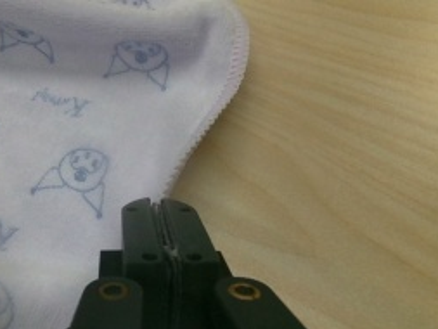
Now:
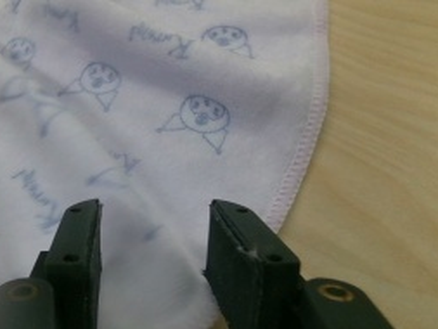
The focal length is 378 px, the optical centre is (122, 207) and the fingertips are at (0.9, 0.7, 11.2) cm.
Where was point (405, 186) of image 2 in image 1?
[290, 155]
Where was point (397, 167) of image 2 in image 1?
[283, 137]
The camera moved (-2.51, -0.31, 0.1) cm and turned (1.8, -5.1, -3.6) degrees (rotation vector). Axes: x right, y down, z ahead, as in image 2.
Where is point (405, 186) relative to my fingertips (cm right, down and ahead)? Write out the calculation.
Same point in image 1: (290, 155)
Lens distortion: small
Without the rotation = (290, 155) rotated by (-1.8, 5.1, 3.6) degrees = (334, 177)
Shift in x = 334 − 405 = -71 px
Pixels from centre = 334 − 122 = 212 px
Depth = (focal length × move right − pixels from centre × move ahead) ÷ shift = (378 × (-2.51) − 212 × 0.1) ÷ (-71) = (-948.78 − 21.2) ÷ (-71) = -969.98 ÷ (-71) = 13.7 cm
Right of the camera = (x − centre x) × depth ÷ focal length = (405 − 122) × 13.7 ÷ 378 = 10.3 cm
Down from the camera = (y − centre y) × depth ÷ focal length = (186 − 207) × 13.7 ÷ 378 = -0.8 cm
Offset = (right, down, depth) − fingertips = (10.3, -0.8, 13.7) − (0.9, 0.7, 11.2) = (9.4, -1.5, 2.5) cm
Between the fingers? no
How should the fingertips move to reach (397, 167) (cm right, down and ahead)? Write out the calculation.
Same point in image 1: (283, 137)
Lens distortion: small
Without the rotation = (283, 137) rotated by (-1.8, 5.1, 3.6) degrees = (327, 158)
Shift in x = 327 − 397 = -70 px
Pixels from centre = 327 − 122 = 205 px
Depth = (focal length × move right − pixels from centre × move ahead) ÷ shift = (378 × (-2.51) − 205 × 0.1) ÷ (-70) = (-948.78 − 20.5) ÷ (-70) = -969.28 ÷ (-70) = 13.8 cm
Right of the camera = (x − centre x) × depth ÷ focal length = (397 − 122) × 13.8 ÷ 378 = 10.0 cm
Down from the camera = (y − centre y) × depth ÷ focal length = (167 − 207) × 13.8 ÷ 378 = -1.5 cm
Offset = (right, down, depth) − fingertips = (10.0, -1.5, 13.8) − (0.9, 0.7, 11.2) = (9.1, -2.2, 2.6) cm
Between the fingers? no
